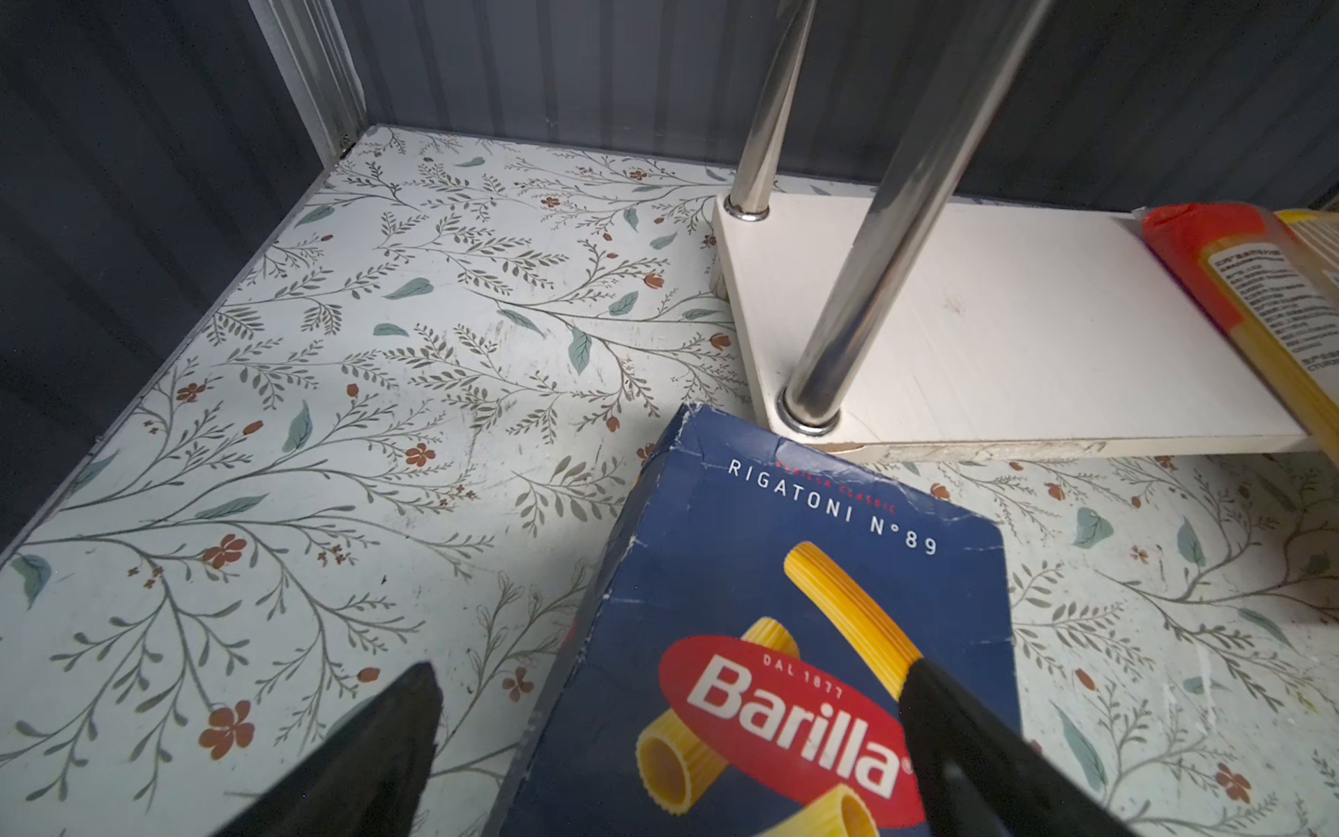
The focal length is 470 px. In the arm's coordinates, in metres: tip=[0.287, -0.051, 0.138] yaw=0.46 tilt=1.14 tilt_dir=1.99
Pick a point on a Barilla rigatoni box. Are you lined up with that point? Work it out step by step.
Barilla rigatoni box: at (718, 707)
Going straight down, the gripper lands at: (649, 733)
Gap right in the image ≈ 0.021 m
Gap up in the image ≈ 0.007 m
Image right, in the arm's axes = (cos(yaw), sin(yaw)) = (cos(0.46), sin(0.46)) = (0.896, 0.444)
Image up, in the arm's axes = (-sin(yaw), cos(yaw)) = (-0.444, 0.896)
Move = gap right × image right + gap up × image up = 0.021 × (0.896, 0.444) + 0.007 × (-0.444, 0.896) = (0.016, 0.016) m
Target = tip + move = (0.287, -0.051) + (0.016, 0.016) = (0.303, -0.035) m
Length of the move = √(0.016² + 0.016²) = 0.023 m
Lined up (within 0.02 m)? 0.023 ≥ 0.02, so no
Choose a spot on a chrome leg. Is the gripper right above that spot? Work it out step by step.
Chrome leg: at (987, 44)
Going straight down, the gripper lands at: (649, 733)
Gap right in the image ≈ 0.072 m
Gap up in the image ≈ 0.117 m
Image right, in the arm's axes = (cos(yaw), sin(yaw)) = (cos(0.46), sin(0.46)) = (0.896, 0.444)
Image up, in the arm's axes = (-sin(yaw), cos(yaw)) = (-0.444, 0.896)
Move = gap right × image right + gap up × image up = 0.072 × (0.896, 0.444) + 0.117 × (-0.444, 0.896) = (0.013, 0.137) m
Target = tip + move = (0.287, -0.051) + (0.013, 0.137) = (0.300, 0.086) m
Length of the move = √(0.013² + 0.137²) = 0.138 m
Lined up (within 0.02 m)? 0.138 ≥ 0.02, so no
